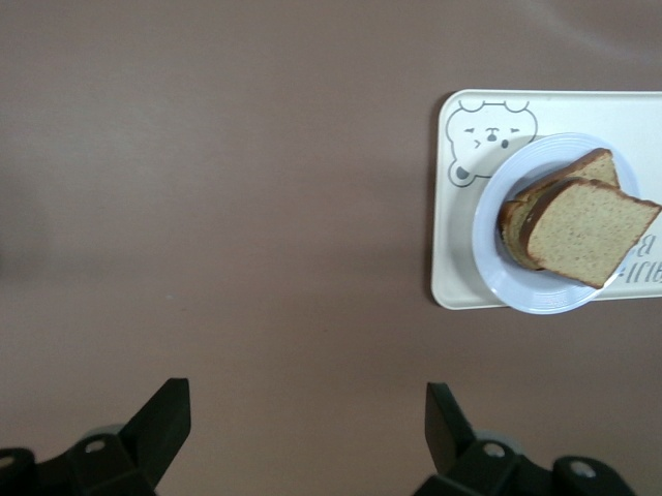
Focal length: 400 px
- Range to the plate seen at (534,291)?
- 50.4 centimeters
- In the gripper's frame of reference, is the tray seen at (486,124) up or down from the jaws' axis, and how much?
- 18.7 centimeters up
- How deep is the bread seen at (584,224) relative to the fingertips, in the gripper's pointing direction?
- 28.0 centimeters
- What left/right and up/down correction puts the bread seen at (584,224) dead ahead of the jaws?
- 28.5 centimeters to the right; 6.9 centimeters up
- Would the gripper still be short of the tray after advancing 17 centimeters in the direction it points? (yes/no)
- yes
- Relative to the hand, does the plate fall on the left or right?
- right
